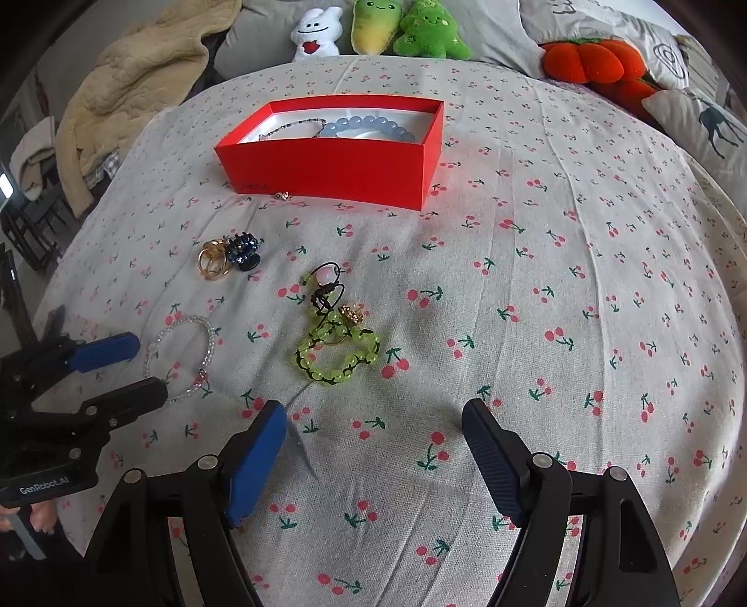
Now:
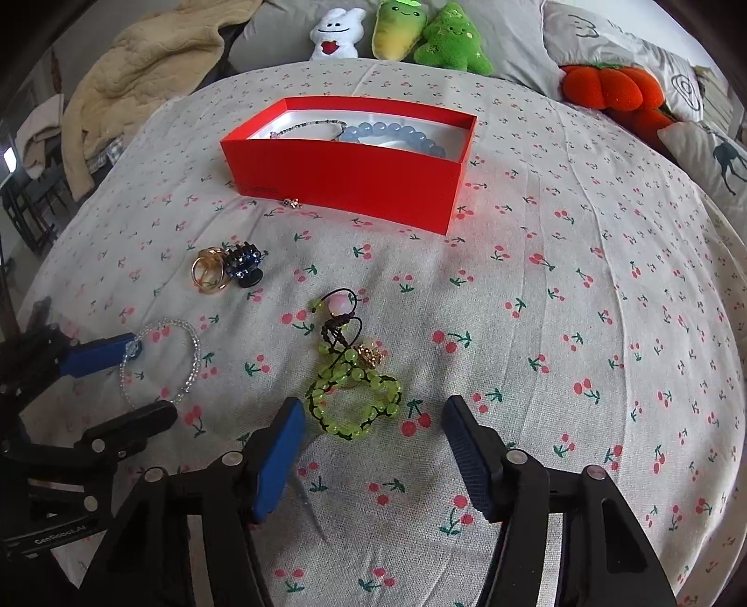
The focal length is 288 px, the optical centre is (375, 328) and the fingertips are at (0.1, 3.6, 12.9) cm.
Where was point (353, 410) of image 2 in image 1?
[338, 361]
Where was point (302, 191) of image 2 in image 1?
[291, 184]
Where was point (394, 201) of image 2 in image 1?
[372, 185]
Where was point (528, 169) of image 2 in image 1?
[502, 145]
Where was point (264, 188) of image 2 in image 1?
[257, 185]
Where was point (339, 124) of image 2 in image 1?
[319, 122]
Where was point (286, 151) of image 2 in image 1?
[274, 151]
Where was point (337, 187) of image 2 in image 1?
[321, 177]
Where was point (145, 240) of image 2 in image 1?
[153, 241]
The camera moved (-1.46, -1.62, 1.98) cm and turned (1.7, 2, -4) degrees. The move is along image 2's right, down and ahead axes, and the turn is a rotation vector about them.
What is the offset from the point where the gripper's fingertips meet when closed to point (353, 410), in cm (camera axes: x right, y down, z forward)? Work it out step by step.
Match in image 1: (338, 361)
Lens distortion: small
Corrected for the turn = (338, 361) rotated by (-1.7, -2, 4) degrees = (325, 367)
Parallax in y = 367 - 410 = -43 px
Pixels from centre = 367 - 328 = 39 px
Depth = (focal length * move down - pixels from centre * move ahead) / parallax = (288 * (-1.62) - 39 * 1.98) / (-43) = (-466.56 - 77.22) / (-43) = -543.78 / (-43) = 12.6 cm
Right of the camera = (x - centre x) * depth / focal length = (353 - 375) * 12.6 / 288 = -1.0 cm
Down from the camera = (y - centre y) * depth / focal length = (410 - 328) * 12.6 / 288 = 3.6 cm
Offset = (right, down, depth) - fingertips = (-1.0, 3.6, 12.6) - (0.1, 3.6, 12.9) = (-1.1, 0.0, -0.3) cm
If I closed now, would that point be between the fingertips? yes
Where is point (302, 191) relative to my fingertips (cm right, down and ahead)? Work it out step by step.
Match in image 1: (291, 184)
Lens distortion: too large to triangulate
Estimated depth ~ 18.6 cm
Right of the camera ~ -5.2 cm
Down from the camera ~ -9.9 cm
Offset = (right, down, depth) - fingertips = (-5.2, -9.9, 18.6) - (0.1, 3.6, 12.9) = (-5.3, -13.5, 5.7) cm
If I closed now, would that point be between the fingertips? no
